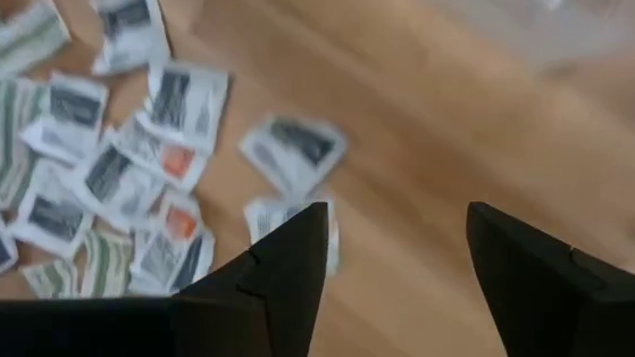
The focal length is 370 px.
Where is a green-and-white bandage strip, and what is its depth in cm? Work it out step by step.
Pixel: (34, 33)
Endpoints: (11, 18), (40, 60)
Apparent span = √((40 − 11)² + (60 − 18)²) = 51 px
True span ≈ 3.5 cm
Distance = focal length × true span ÷ apparent span = 370 × 3.5 ÷ 51 = 25.4 cm
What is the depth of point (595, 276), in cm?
6.3
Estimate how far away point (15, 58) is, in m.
0.24
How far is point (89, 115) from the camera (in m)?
0.24
